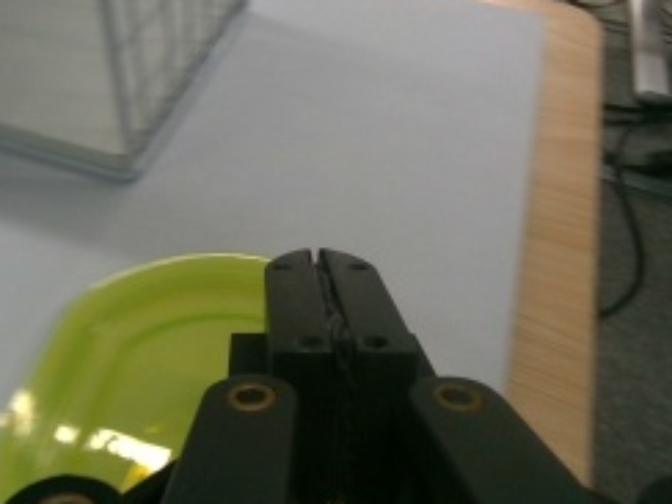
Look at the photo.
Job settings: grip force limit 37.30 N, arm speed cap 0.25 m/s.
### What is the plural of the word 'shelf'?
The plural of 'shelf' is 'shelves'.

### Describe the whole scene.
A black gripper reaches in from the bottom over a table covered with a pale sheet, next to a shiny lime-green dish. Part of a wire-mesh container stands at the top left. To the right, past the light wooden table edge, there are dark cables on a grey floor.

### Would you say the surface at (166, 122) lies more than 500 millimeters from where the camera is?
no

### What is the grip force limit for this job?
The grip force limit is 37.30 N.

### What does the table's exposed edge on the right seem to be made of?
Wood or wood-effect laminate

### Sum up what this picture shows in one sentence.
A black robot gripper is held above a pale-covered table with a green dish and a wire-mesh container on it.

